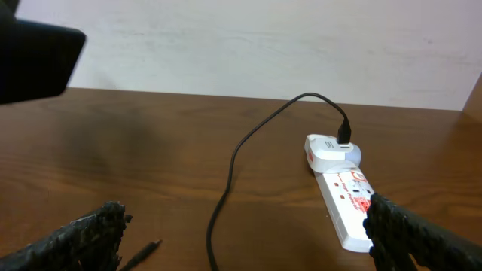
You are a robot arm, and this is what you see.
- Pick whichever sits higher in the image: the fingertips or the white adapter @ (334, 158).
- The white adapter @ (334, 158) is higher in the image.
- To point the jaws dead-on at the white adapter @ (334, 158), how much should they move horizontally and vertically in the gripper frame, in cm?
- You'd move 13.1 cm to the right and 10.0 cm down.
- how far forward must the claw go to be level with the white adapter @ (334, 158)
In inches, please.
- It's 8.8 in.
